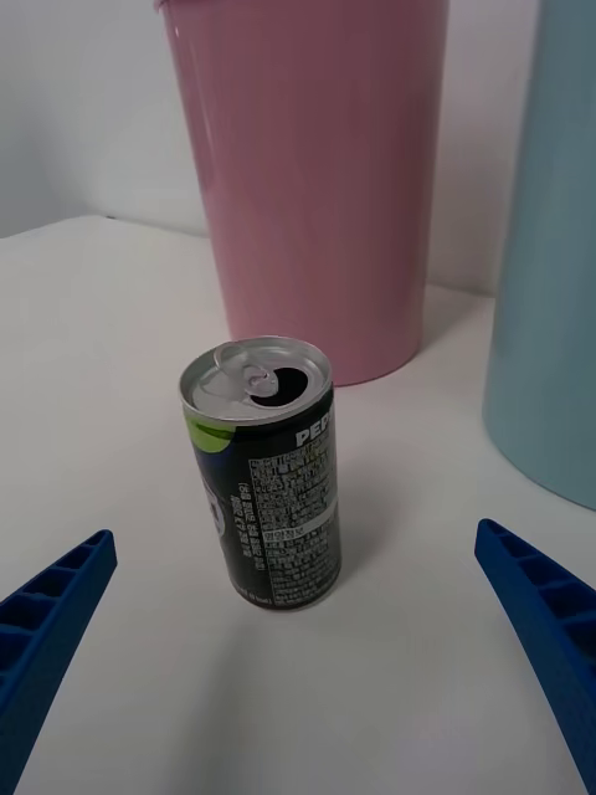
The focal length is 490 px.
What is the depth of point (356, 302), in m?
0.302
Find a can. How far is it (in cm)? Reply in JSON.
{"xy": [267, 490], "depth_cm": 16.1}
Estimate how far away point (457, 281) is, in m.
0.445
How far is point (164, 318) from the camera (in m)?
0.453
